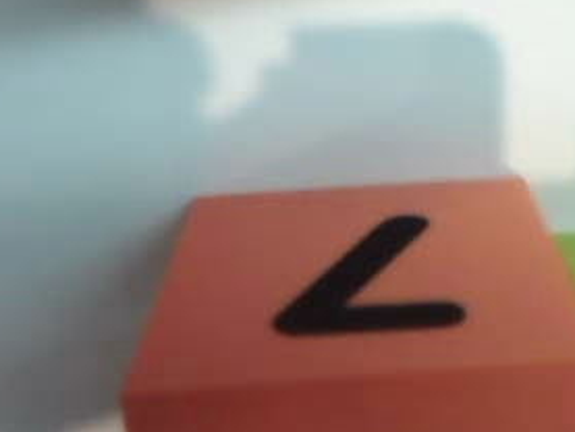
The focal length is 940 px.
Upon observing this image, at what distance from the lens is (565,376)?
95 millimetres

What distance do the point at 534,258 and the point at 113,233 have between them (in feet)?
0.21

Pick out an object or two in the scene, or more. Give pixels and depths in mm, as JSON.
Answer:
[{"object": "red-orange block", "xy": [368, 430], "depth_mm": 99}]

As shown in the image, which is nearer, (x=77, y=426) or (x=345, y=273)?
(x=345, y=273)

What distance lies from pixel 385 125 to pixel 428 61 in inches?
0.46

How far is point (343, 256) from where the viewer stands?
0.12 m

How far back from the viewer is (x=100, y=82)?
139mm

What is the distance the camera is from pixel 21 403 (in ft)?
0.53

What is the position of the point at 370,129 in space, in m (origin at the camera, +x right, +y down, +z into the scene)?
(0.012, -0.013, 0.140)

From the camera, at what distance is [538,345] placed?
0.317 ft

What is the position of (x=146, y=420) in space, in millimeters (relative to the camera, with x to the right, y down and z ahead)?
(-14, 20, 99)

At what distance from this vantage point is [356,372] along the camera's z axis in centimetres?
9.6

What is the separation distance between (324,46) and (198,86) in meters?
0.02

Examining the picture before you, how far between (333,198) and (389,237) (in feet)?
0.06

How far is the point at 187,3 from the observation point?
0.438 feet

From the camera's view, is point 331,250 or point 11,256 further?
point 11,256

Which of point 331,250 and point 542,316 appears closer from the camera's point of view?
point 542,316

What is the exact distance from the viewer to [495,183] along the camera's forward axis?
14.0cm
